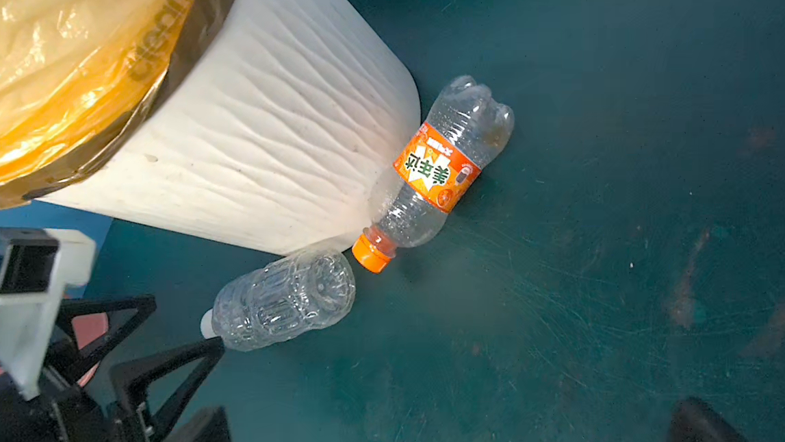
### How far is the bottle at (462,136) from the end of the gripper fingers?
[A] 430 millimetres
[B] 255 millimetres
[C] 1226 millimetres
[D] 726 millimetres
B

